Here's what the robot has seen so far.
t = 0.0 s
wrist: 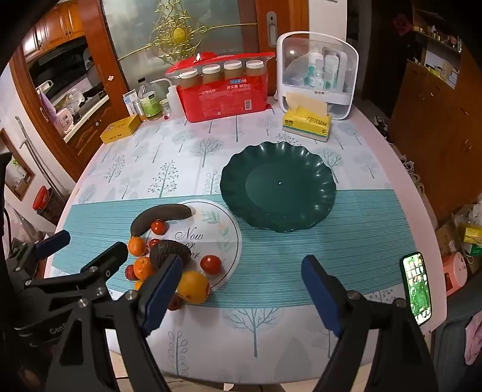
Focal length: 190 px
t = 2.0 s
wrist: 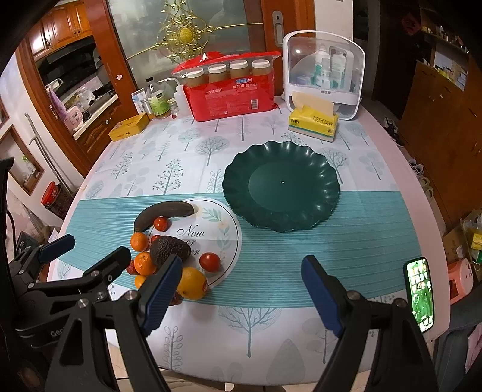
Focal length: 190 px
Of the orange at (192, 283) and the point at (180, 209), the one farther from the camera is the point at (180, 209).
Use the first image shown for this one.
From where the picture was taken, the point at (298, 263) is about 293 millimeters away.
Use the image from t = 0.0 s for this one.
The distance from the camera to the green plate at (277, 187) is 378 millimeters.
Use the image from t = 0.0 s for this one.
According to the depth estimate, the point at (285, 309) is 253 millimeters from the camera.
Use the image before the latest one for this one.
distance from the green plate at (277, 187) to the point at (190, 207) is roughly 186 millimeters
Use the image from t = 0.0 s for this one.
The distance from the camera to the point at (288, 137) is 481 millimeters.
